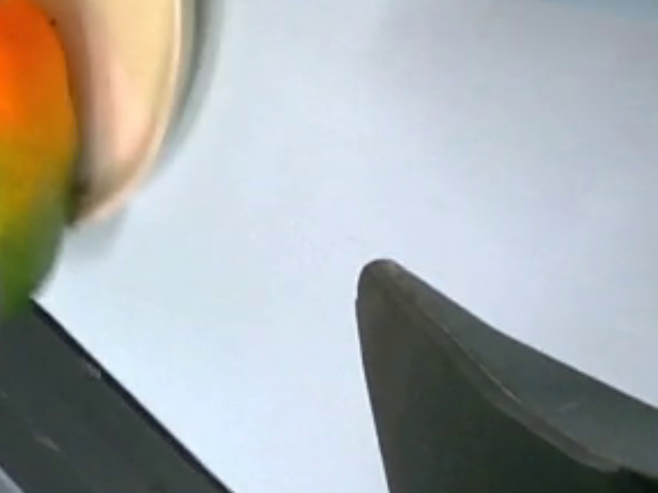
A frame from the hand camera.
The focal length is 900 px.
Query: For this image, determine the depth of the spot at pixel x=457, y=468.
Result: 10.3cm
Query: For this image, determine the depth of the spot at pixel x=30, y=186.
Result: 25.5cm
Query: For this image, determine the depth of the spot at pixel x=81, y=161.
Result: 28.8cm
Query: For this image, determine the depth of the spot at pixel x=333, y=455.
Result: 30.0cm
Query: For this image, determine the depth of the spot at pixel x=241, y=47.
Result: 24.2cm
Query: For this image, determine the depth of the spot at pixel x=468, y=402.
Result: 9.7cm
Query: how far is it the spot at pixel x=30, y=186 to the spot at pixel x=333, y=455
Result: 13.0cm
